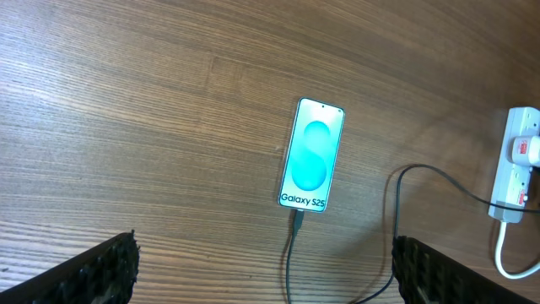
> Along the approach direction, how far is the phone located at (317, 127) past the fingertips? A rough figure will do.
276 mm in the pointing direction.
> What is the lateral distance, with direction, from the gripper tips to the phone located at (317, 127)? A rough figure will do.
Roughly 63 mm to the right for the phone located at (317, 127).
